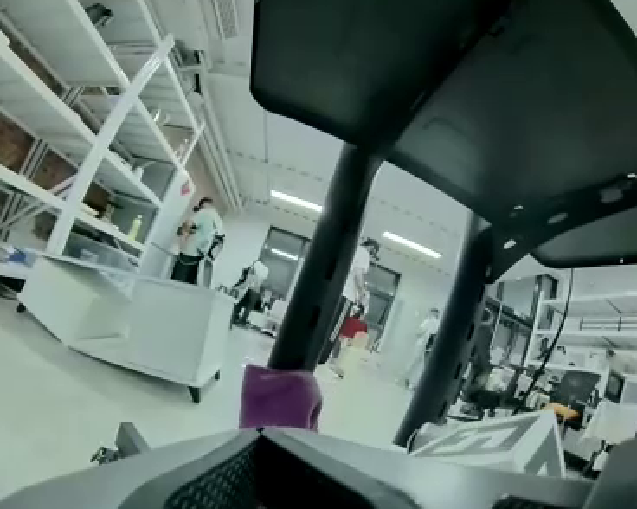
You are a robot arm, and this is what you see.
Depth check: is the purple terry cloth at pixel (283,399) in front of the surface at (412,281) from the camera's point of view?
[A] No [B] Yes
B
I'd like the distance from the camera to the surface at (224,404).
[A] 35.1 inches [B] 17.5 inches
A
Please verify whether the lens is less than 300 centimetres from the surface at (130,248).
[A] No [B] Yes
B
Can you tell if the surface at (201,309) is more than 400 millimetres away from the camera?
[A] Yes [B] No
A
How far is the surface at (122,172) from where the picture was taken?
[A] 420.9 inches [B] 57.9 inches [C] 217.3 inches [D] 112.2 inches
B
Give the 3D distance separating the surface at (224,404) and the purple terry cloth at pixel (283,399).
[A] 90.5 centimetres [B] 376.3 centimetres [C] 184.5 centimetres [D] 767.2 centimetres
A
